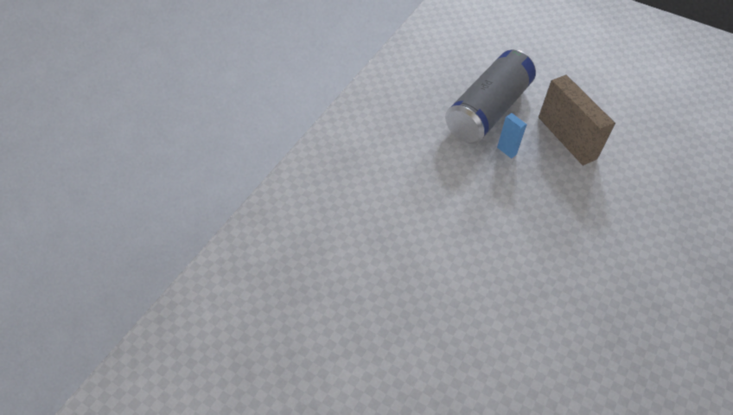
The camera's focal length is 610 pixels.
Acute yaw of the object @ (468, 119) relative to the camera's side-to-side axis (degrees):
53
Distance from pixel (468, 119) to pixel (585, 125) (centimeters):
13.1
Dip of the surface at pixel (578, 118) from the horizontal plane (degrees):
90
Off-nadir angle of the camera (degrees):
36
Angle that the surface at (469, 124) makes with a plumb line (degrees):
0
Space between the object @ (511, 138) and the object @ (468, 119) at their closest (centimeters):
1.4
